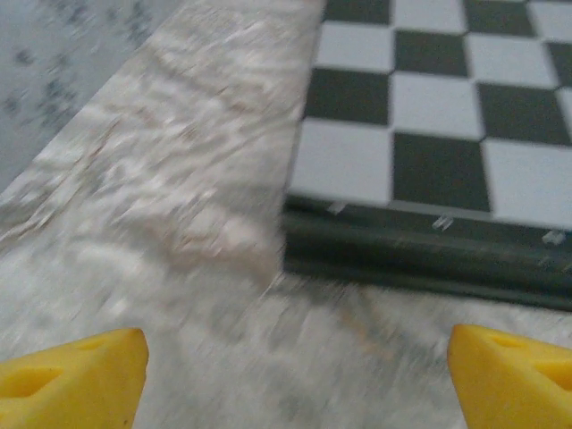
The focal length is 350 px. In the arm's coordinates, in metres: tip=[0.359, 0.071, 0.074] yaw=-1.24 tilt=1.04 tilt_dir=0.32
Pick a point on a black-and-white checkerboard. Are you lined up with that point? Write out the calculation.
Black-and-white checkerboard: at (438, 116)
Going straight down, the gripper lands at: (293, 381)
Offset right in the image ≈ 0.067 m
Offset up in the image ≈ 0.105 m
Image right, in the arm's axes = (cos(yaw), sin(yaw)) = (cos(-1.24), sin(-1.24)) = (0.325, -0.946)
Image up, in the arm's axes = (-sin(yaw), cos(yaw)) = (0.946, 0.325)
Move = offset right · image right + offset up · image up = 0.067 · (0.325, -0.946) + 0.105 · (0.946, 0.325) = (0.121, -0.029) m
Target = tip + move = (0.359, 0.071) + (0.121, -0.029) = (0.480, 0.042) m
Length of the move = √(0.121² + (-0.029)²) = 0.124 m
Lined up (within 0.02 m)? 0.124 ≥ 0.02, so no
